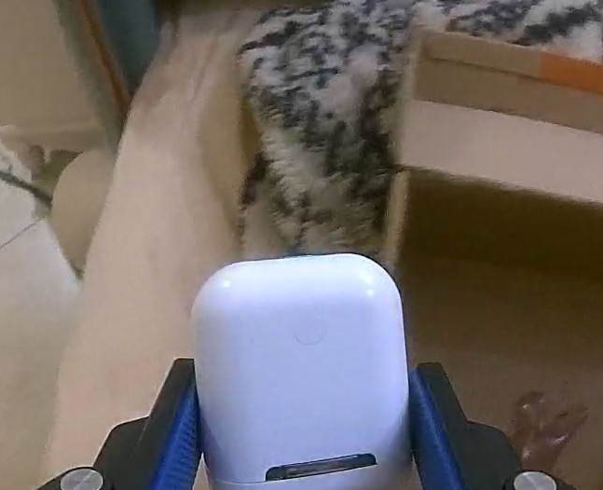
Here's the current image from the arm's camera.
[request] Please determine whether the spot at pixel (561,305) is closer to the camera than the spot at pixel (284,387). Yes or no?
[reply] No
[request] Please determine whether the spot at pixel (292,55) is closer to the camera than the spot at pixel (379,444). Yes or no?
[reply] No
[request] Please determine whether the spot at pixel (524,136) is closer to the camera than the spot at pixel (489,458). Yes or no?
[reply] No
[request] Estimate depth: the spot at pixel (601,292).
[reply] 30 centimetres
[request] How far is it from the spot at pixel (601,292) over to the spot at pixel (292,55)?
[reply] 26 centimetres
